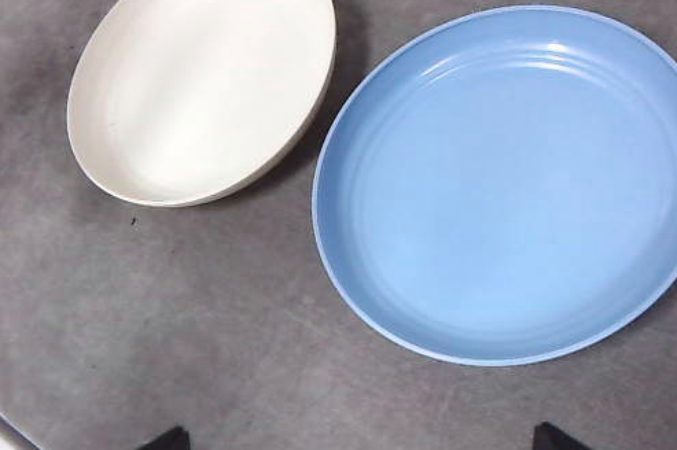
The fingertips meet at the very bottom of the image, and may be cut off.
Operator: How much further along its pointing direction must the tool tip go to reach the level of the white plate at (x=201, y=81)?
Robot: About 34.3 cm.
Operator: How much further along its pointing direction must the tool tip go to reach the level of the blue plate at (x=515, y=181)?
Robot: About 23.0 cm.
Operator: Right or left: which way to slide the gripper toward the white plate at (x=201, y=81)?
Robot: That's left.
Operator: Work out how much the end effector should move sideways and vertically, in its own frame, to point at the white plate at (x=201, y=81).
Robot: The gripper should go 10.9 cm to the left and 5.6 cm up.
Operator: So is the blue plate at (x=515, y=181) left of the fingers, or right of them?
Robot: Looks like right.
